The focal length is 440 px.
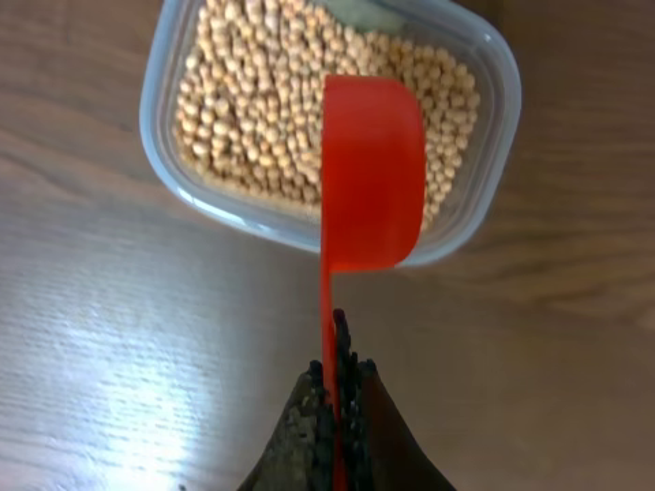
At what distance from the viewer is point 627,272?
0.997 feet

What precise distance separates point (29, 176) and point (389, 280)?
0.218 m

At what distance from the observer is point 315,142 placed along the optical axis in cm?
21.3

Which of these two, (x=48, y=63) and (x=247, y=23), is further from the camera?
(x=48, y=63)

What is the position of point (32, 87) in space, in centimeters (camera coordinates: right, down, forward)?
(-15.9, -8.5, 23.5)

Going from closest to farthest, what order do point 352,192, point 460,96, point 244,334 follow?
point 352,192 → point 460,96 → point 244,334

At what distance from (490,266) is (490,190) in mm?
100

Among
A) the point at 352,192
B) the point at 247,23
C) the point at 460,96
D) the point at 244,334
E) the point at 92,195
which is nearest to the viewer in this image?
the point at 352,192

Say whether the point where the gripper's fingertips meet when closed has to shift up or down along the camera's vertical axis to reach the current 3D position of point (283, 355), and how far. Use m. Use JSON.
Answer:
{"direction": "down", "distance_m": 0.036}

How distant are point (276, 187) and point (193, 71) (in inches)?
2.49

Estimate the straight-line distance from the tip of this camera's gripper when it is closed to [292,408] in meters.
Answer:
0.015

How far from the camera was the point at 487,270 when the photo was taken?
291 millimetres

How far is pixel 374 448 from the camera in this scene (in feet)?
0.201

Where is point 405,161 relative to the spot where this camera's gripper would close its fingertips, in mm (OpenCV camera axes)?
(21, -56, 21)

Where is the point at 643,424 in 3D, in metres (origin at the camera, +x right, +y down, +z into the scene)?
(0.237, 0.134, 0.330)

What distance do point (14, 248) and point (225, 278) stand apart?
0.395 ft

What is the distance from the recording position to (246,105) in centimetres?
20.1

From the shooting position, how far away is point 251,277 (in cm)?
27.2

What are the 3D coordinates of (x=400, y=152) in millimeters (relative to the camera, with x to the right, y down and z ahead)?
(19, -24, 115)

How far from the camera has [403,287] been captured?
285mm

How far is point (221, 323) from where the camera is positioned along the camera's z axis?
0.276 m

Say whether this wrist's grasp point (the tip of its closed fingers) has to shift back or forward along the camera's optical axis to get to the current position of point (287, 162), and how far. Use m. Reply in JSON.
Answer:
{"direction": "forward", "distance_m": 0.118}

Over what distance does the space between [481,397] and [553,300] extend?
3.28 inches

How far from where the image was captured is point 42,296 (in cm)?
25.8

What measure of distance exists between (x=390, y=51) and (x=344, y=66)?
2.3 centimetres

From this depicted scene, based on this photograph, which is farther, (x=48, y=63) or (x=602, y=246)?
(x=602, y=246)
